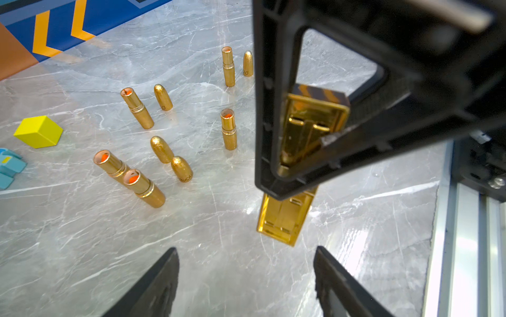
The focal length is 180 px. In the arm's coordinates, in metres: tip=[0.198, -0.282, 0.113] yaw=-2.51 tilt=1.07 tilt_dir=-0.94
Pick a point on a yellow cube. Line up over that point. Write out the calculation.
Yellow cube: at (39, 132)
Where the gripper would land: (247, 270)
Error right in the image ≈ -0.281 m
Error up in the image ≈ 0.146 m
Image right, in the arm's axes = (cos(yaw), sin(yaw)) = (cos(-2.51), sin(-2.51)) = (-0.807, -0.590)
Image up, in the arm's axes = (-sin(yaw), cos(yaw)) = (0.590, -0.807)
Move = error right × image right + error up × image up = -0.281 × (-0.807, -0.590) + 0.146 × (0.590, -0.807) = (0.313, 0.048) m
Goal = tip + move = (0.198, -0.282) + (0.313, 0.048) = (0.511, -0.234) m
Distance to move = √(0.313² + 0.048²) = 0.317 m
Lined up before the move (within 0.02 m)? 0.317 ≥ 0.02, so no
